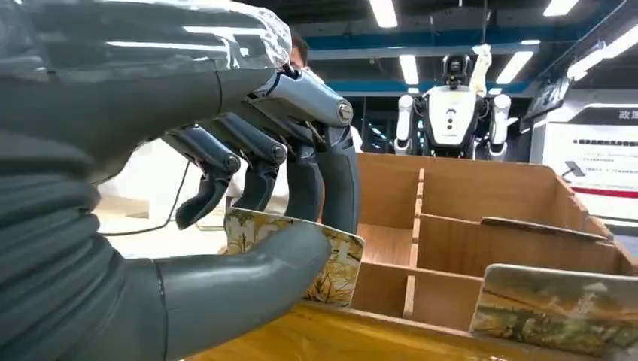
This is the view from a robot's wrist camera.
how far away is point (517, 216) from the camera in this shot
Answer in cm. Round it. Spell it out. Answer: twenty-five centimetres
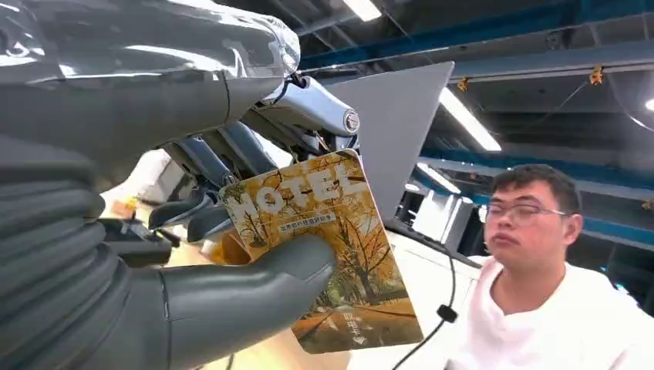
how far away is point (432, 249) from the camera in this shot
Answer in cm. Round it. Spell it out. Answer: forty-six centimetres
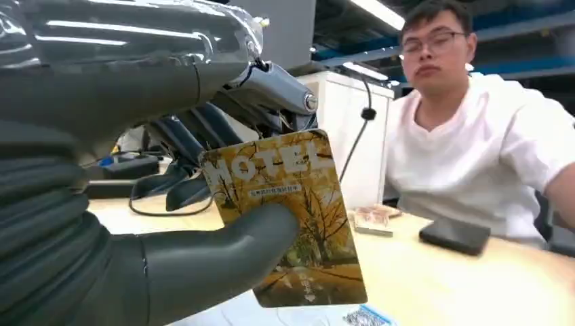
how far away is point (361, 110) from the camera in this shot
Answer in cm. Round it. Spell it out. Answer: fifty-five centimetres
